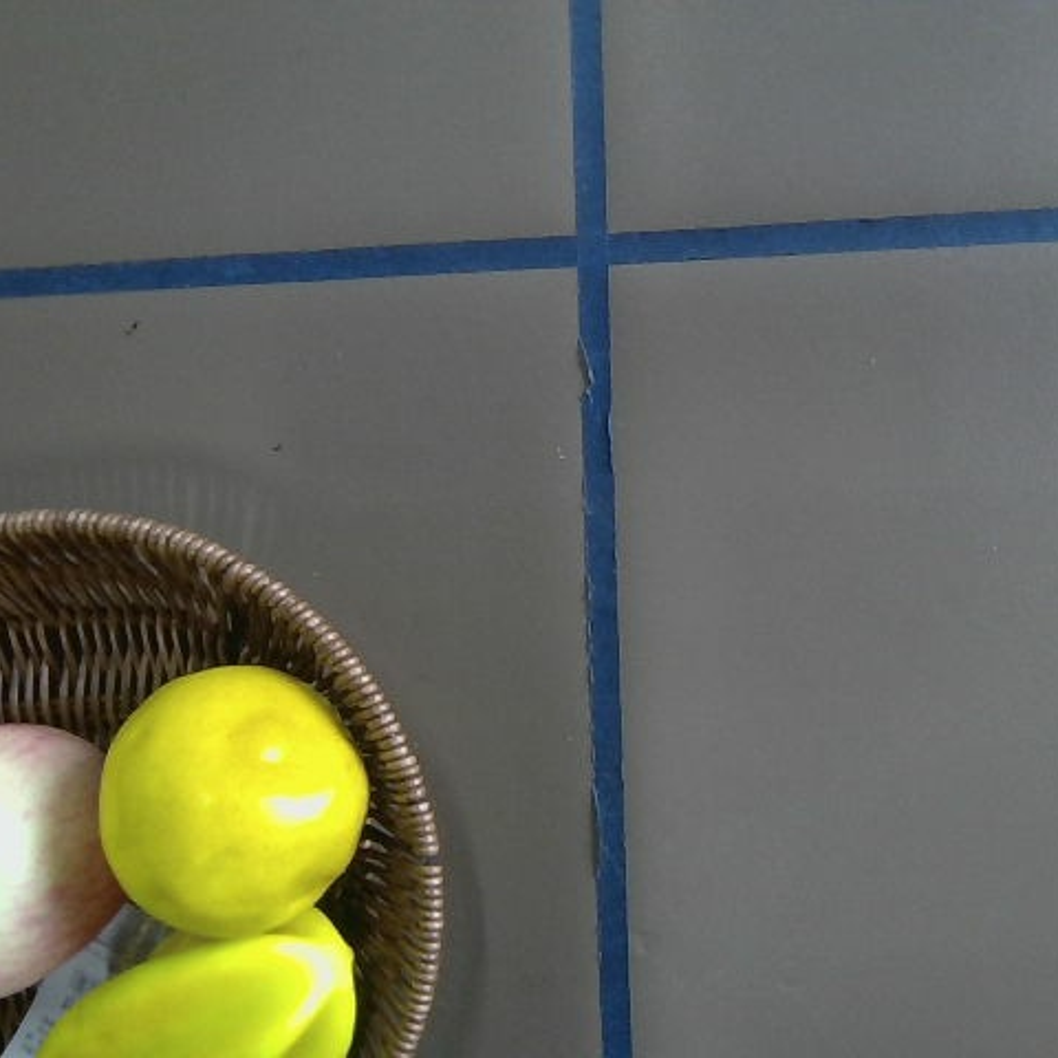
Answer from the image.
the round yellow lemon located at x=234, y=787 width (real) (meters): 0.071
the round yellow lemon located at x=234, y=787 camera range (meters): 0.276
